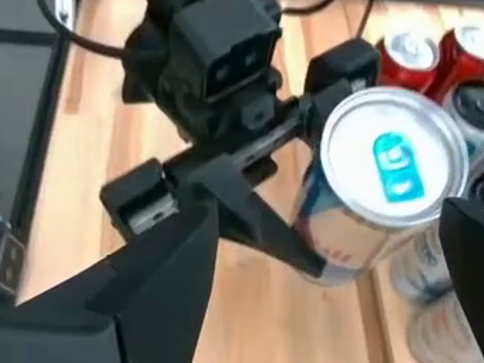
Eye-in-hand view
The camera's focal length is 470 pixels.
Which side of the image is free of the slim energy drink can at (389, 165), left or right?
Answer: Left
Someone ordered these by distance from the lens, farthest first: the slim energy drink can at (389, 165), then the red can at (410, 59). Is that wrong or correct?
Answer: Wrong
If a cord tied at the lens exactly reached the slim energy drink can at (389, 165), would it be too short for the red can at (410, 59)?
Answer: Yes
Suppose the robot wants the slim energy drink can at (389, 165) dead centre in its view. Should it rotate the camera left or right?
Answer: Right
